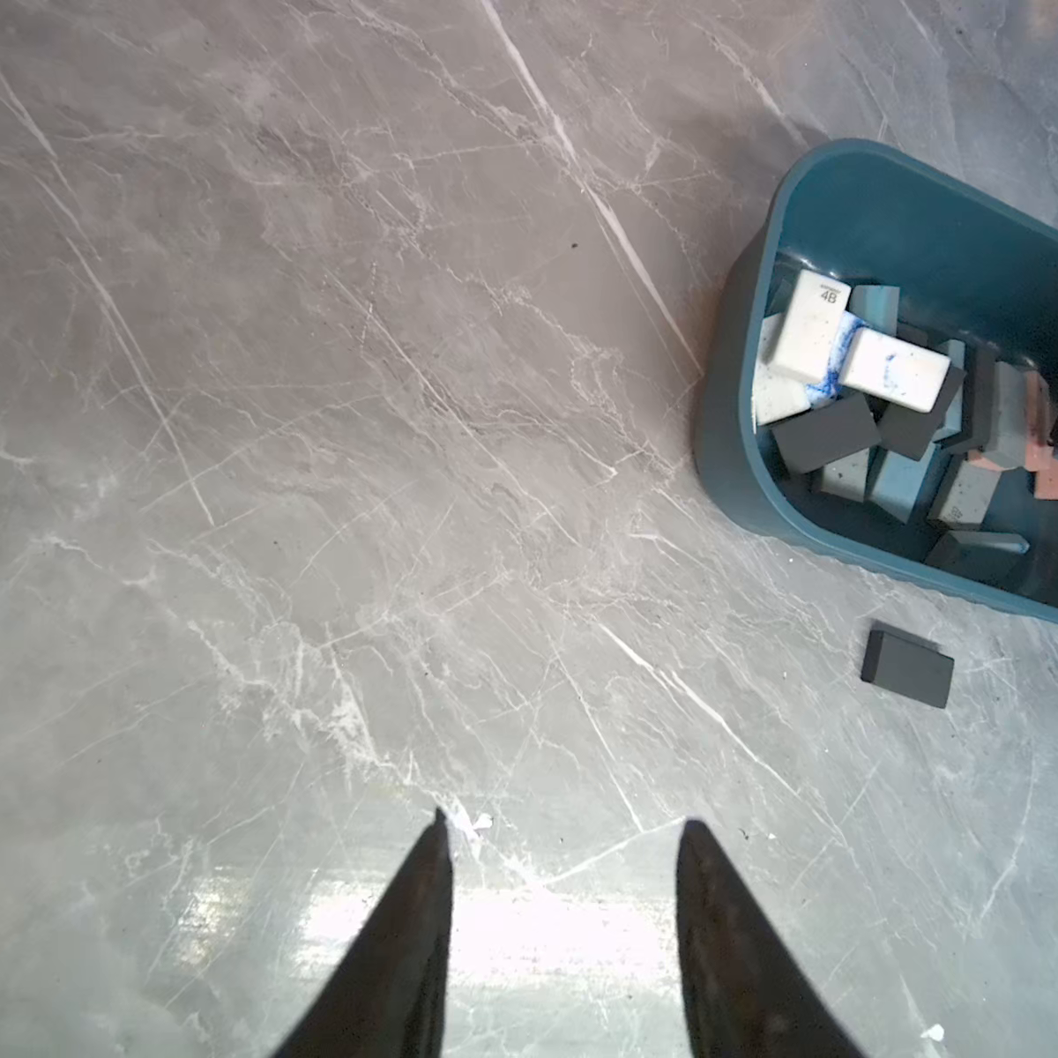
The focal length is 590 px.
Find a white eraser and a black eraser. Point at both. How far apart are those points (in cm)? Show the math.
White eraser: pixel (890, 368), depth ≈ 27.7 cm
Black eraser: pixel (831, 431), depth ≈ 28.3 cm
Offset across the image ≈ 3.7 cm
Depth offset = 28.3 − 27.7 = 0.6 cm
Total distance = √(offset across the image² + depth offset²) = √(3.7² + 0.6²) = 3.7 cm
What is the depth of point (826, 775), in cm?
28.7
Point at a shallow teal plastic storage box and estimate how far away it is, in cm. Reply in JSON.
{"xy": [1002, 284], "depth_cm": 29.8}
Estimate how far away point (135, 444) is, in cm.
22.9
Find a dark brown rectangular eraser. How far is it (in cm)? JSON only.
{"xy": [908, 670], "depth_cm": 29.4}
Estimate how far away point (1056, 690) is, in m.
0.33
